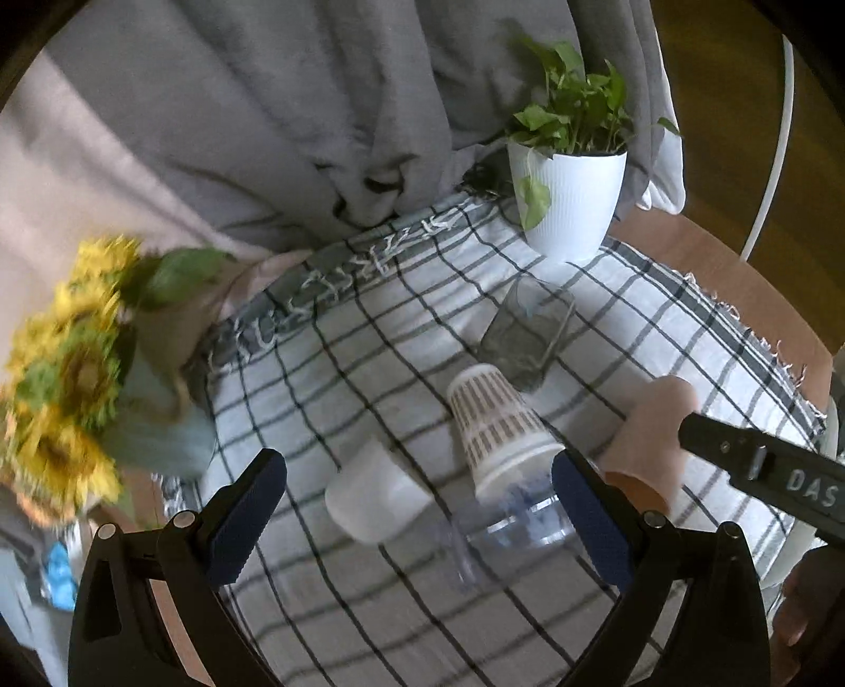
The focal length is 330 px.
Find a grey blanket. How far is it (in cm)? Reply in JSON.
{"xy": [238, 106], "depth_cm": 19.2}
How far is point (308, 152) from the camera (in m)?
0.289
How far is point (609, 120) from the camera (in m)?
0.234
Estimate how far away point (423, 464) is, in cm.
27.4
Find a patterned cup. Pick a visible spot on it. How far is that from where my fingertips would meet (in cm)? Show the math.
Where the fingertips would meet: at (418, 443), depth ≈ 13.1 cm
Patterned cup: at (497, 428), depth ≈ 21.4 cm
Ahead = object depth - fingertip depth = 21.4 - 13.1 = 8.3 cm
Right of the fingertips ≈ 5.4 cm
Down from the fingertips ≈ 1.3 cm
Total distance = √(ahead² + right² + down²) = √(8.3² + 5.4² + 1.3²) = 10.0 cm
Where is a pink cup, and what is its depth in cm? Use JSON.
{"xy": [650, 439], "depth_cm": 17.8}
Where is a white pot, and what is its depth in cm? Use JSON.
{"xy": [571, 201], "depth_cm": 28.4}
